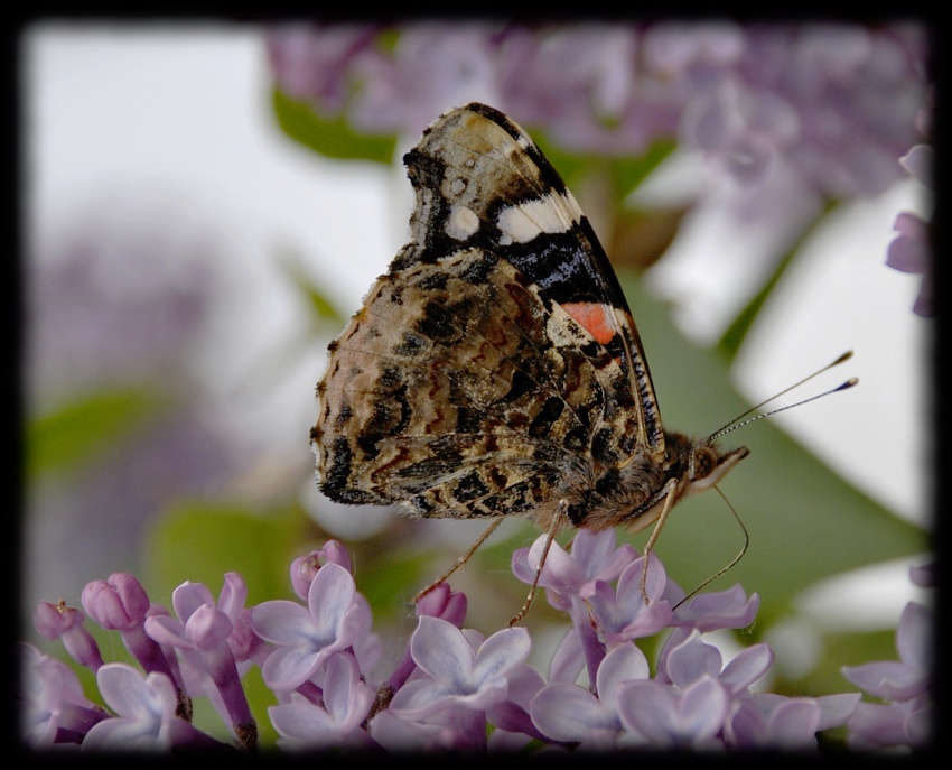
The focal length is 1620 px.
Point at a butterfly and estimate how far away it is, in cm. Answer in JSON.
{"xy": [498, 359], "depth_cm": 12.9}
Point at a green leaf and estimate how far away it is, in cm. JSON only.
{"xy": [758, 489], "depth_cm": 15.5}
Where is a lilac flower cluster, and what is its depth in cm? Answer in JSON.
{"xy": [444, 671], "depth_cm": 10.6}
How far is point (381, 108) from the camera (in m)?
0.174
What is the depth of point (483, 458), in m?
0.129
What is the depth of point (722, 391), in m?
0.159
